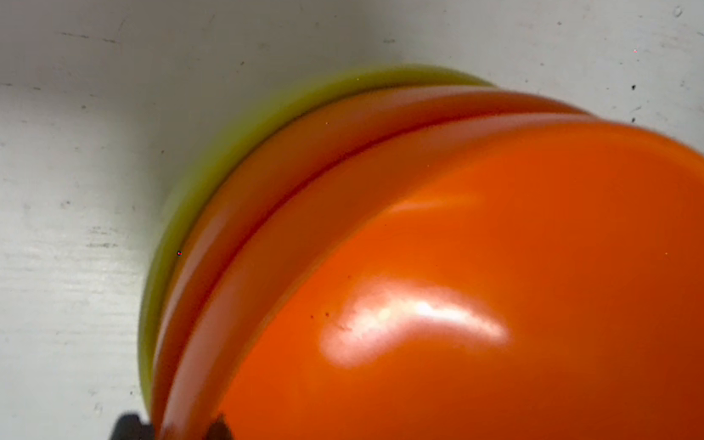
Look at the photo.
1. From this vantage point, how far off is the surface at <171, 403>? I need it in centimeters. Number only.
8.4
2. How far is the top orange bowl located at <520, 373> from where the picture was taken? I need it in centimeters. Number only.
15.2
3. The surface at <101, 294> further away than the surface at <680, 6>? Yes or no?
no
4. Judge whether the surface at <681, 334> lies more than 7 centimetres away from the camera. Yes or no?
yes
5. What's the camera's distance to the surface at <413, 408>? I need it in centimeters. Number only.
15.2
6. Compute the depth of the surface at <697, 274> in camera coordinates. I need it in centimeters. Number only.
13.3
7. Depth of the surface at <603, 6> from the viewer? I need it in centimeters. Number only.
21.2
